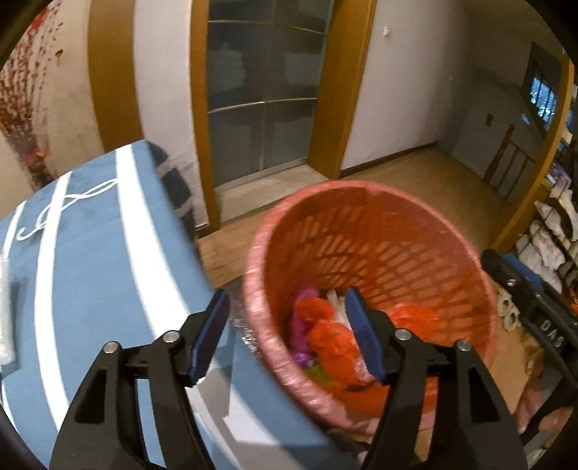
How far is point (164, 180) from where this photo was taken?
1.367 feet

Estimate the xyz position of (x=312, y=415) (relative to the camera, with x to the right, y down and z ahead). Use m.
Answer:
(0.015, 0.115, 0.107)

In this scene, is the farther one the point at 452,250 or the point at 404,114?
the point at 404,114

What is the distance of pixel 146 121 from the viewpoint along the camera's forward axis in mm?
606

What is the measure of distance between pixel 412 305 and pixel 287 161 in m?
1.52

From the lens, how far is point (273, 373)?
0.402ft

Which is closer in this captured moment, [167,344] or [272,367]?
[167,344]

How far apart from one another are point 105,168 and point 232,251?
0.91m

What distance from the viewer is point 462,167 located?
8.695ft

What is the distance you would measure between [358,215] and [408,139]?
8.100 ft

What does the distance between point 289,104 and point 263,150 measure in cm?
36.5

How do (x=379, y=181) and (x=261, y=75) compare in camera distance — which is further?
(x=379, y=181)

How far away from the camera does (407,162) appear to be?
2204mm

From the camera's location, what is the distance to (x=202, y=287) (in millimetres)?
150

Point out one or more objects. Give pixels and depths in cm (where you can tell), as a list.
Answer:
- crumpled red plastic bag [336, 347]: 28.3 cm
- clear packet [5, 307]
- red lattice trash basket [390, 231]: 30.7 cm

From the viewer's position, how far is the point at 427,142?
2618mm

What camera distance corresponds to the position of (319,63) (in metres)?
1.18

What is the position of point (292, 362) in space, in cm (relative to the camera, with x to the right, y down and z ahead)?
(0.3, 8.3, 12.8)
